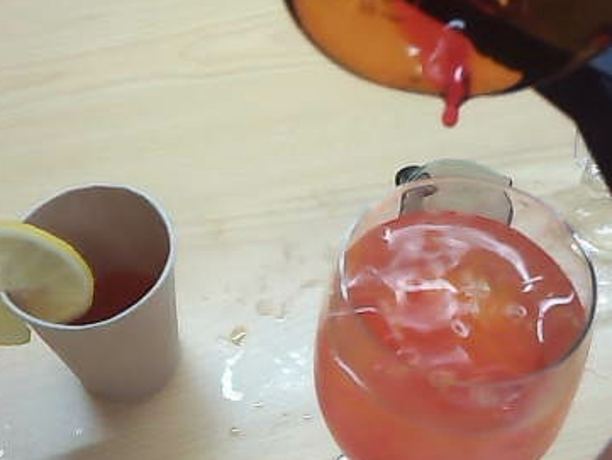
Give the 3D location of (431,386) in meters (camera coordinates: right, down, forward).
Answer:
(0.031, 0.038, 0.188)

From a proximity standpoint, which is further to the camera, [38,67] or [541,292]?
[38,67]

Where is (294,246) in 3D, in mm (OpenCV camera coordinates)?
(-7, 10, 446)

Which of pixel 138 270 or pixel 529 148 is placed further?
pixel 529 148

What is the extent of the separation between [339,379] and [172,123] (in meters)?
0.336

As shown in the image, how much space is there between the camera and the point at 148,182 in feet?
1.563

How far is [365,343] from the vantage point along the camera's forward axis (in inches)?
7.63

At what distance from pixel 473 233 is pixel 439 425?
59 mm

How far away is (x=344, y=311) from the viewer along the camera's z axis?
198 mm

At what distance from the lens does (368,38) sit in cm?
13.7

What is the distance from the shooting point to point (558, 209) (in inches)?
18.01

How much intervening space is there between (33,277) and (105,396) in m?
0.090

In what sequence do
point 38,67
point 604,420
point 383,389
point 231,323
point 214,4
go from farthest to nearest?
point 214,4
point 38,67
point 231,323
point 604,420
point 383,389

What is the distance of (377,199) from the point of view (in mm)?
468

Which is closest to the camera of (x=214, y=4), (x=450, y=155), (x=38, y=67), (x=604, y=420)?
(x=604, y=420)

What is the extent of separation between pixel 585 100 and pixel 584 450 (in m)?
0.267

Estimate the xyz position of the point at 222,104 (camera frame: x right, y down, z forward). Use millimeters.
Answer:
(-55, -84, 517)

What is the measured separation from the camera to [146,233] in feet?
1.176

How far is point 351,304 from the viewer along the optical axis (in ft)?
0.651

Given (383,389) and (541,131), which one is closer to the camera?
(383,389)

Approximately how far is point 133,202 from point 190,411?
11.1 centimetres

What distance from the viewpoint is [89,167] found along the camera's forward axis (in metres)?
0.485

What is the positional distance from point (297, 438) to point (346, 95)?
9.59 inches
